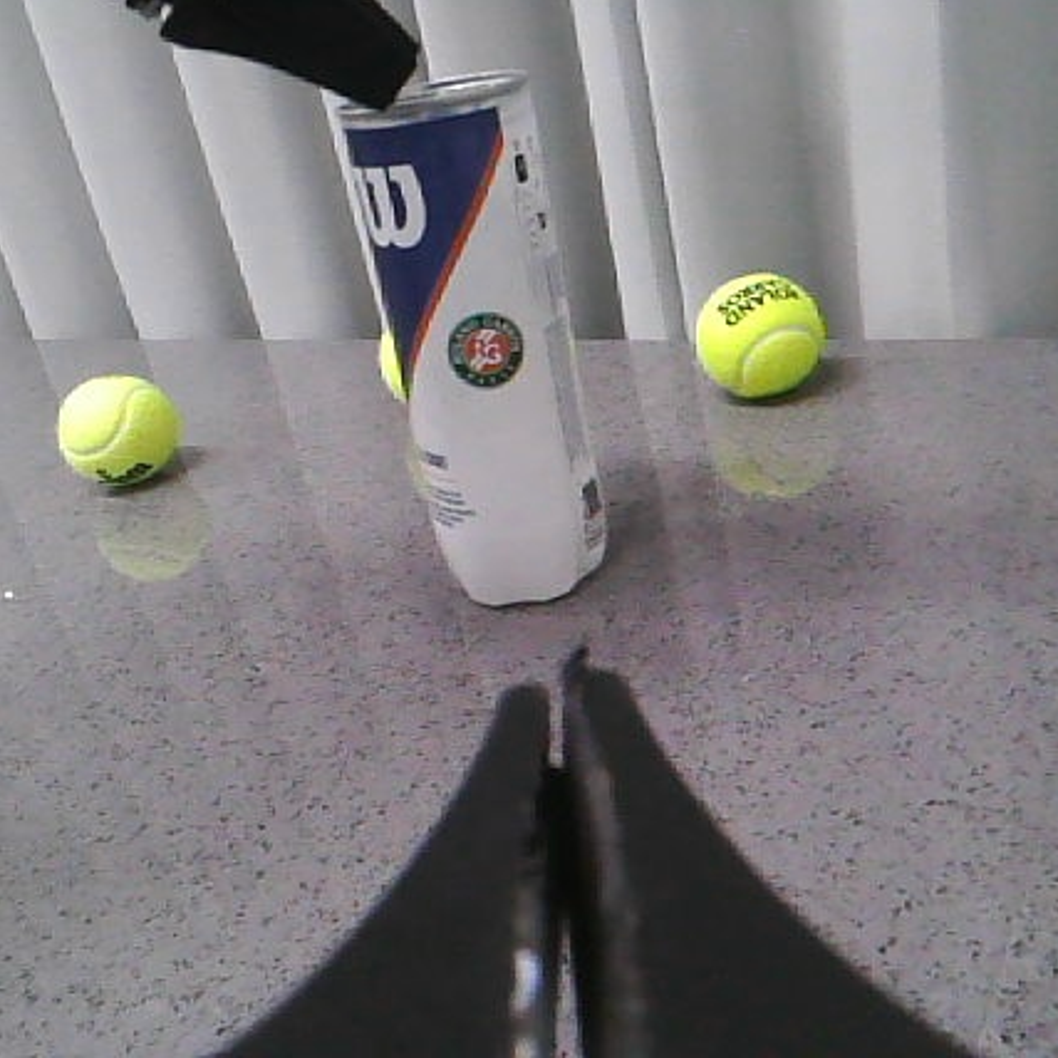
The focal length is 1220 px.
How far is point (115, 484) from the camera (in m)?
0.73
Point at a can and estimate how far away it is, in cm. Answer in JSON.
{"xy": [447, 164], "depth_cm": 41.6}
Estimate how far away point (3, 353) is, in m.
1.11
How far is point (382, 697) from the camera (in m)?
0.47
